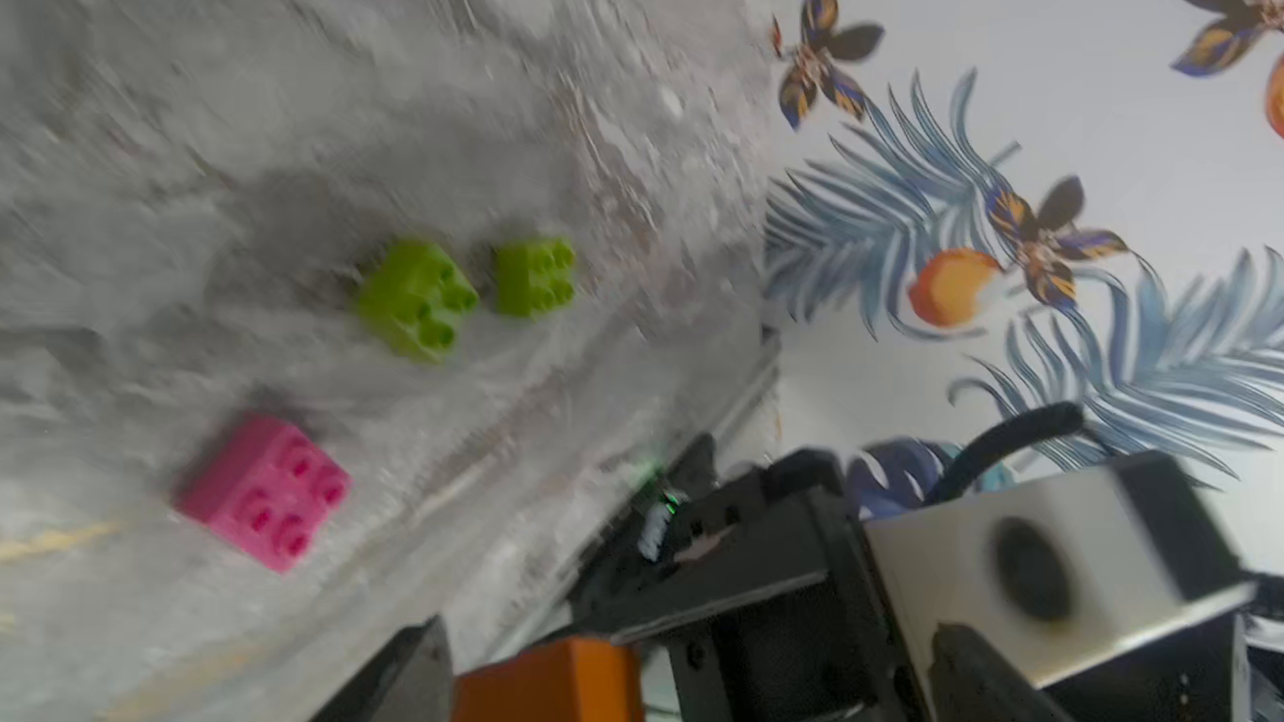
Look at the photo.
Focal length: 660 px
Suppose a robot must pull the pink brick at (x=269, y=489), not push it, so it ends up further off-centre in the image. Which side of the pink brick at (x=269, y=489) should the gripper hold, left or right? left
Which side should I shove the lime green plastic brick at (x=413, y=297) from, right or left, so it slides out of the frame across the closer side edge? right
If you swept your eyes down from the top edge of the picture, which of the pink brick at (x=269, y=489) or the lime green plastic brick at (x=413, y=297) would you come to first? the lime green plastic brick
